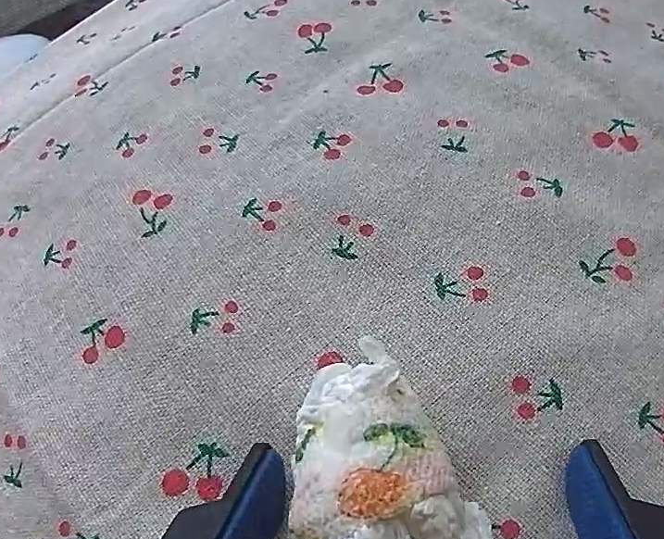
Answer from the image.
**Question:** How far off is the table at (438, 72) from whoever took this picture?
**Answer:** About 0.179 m

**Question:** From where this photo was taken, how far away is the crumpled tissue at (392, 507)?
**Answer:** About 0.090 m

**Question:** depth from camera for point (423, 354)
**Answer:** About 0.131 m

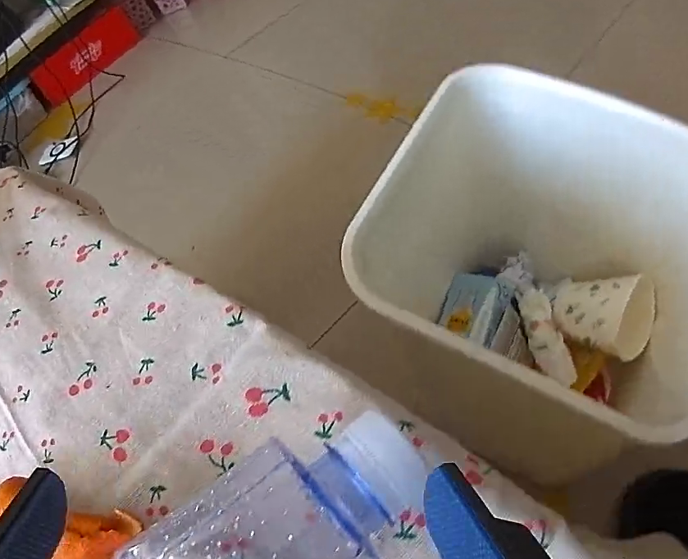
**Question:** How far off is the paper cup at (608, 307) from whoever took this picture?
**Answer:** About 0.374 m

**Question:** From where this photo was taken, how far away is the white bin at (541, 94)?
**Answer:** About 0.331 m

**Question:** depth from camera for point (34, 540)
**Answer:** About 0.074 m

